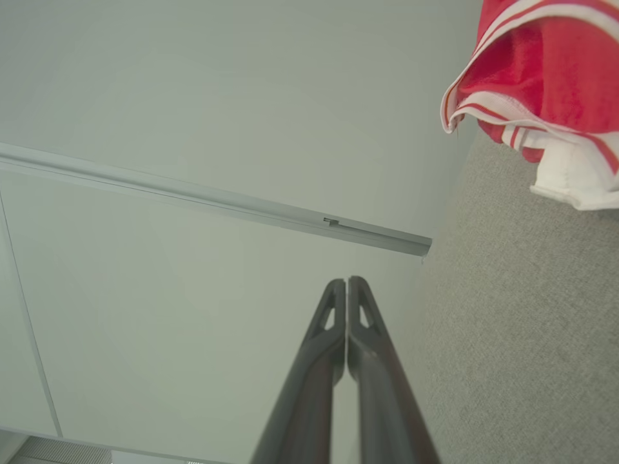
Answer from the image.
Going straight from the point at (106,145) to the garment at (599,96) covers 83.0 cm.
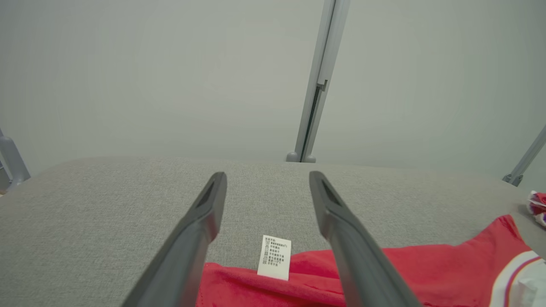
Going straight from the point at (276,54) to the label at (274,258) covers 60.0 cm.
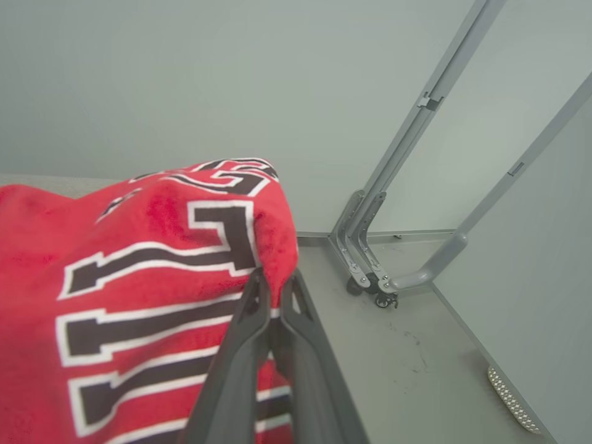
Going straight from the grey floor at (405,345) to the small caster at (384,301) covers 11.6 cm.
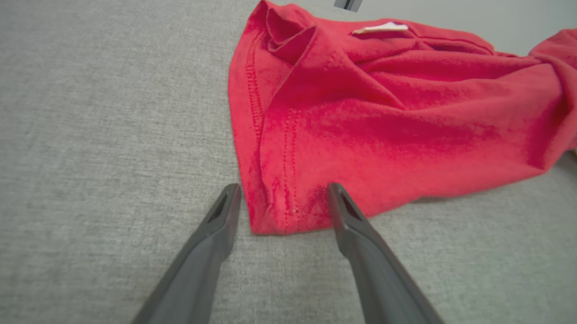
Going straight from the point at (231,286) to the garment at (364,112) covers 10.6 cm.
